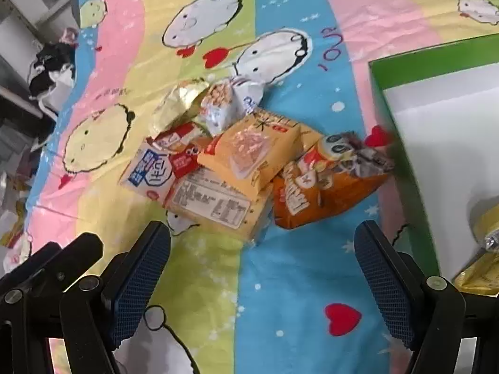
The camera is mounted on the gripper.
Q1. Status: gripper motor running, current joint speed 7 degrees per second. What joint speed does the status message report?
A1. 7 degrees per second

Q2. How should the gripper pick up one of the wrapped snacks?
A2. Pinch it gently across its sides so the contents aren't crushed and the wrapper doesn't tear.

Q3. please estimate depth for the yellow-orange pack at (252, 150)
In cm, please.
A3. 24.5 cm

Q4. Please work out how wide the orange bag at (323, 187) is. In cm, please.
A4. 5.5 cm

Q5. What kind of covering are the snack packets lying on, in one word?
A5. Cloth

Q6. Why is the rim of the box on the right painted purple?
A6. The rim of that box is green, not purple.

